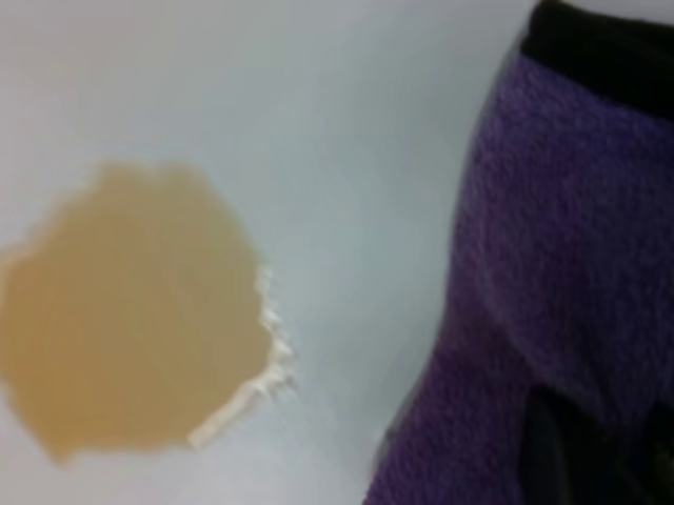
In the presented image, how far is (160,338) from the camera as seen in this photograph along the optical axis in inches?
6.15

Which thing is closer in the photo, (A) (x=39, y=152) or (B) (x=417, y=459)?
(B) (x=417, y=459)

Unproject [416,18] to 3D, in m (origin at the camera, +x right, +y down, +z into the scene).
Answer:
(0.018, -0.052, 0.139)

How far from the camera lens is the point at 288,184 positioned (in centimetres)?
14.8

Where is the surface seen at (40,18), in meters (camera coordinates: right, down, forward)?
(-0.066, -0.055, 0.147)

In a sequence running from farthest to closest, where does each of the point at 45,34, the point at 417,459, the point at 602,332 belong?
1. the point at 45,34
2. the point at 602,332
3. the point at 417,459

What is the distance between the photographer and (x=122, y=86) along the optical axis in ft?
0.486

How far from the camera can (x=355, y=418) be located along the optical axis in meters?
0.154

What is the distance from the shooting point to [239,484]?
160 millimetres

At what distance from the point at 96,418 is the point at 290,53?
0.101 m

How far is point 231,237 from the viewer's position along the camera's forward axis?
15.1 centimetres

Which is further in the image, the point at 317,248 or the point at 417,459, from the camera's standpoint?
the point at 317,248

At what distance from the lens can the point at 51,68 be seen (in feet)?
0.489

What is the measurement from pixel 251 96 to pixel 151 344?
2.53 inches

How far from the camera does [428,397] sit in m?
0.118

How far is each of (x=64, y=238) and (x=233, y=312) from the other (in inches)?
1.75

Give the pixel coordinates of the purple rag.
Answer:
(569, 274)

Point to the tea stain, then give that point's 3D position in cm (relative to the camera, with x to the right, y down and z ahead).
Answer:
(132, 311), at (-4.8, 1.3, 15.6)
